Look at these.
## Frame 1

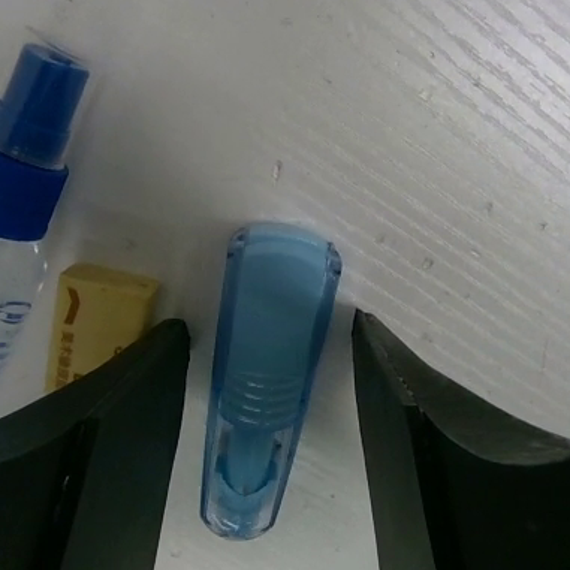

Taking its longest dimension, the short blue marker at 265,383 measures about 8.2 centimeters.
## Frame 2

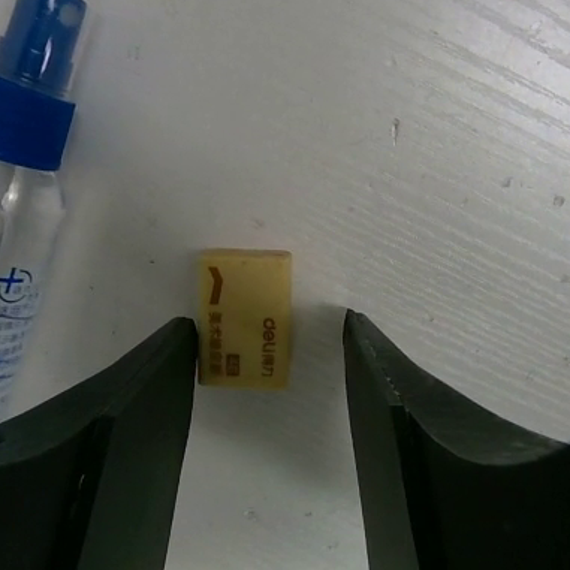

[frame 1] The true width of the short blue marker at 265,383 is 2.4 centimeters.
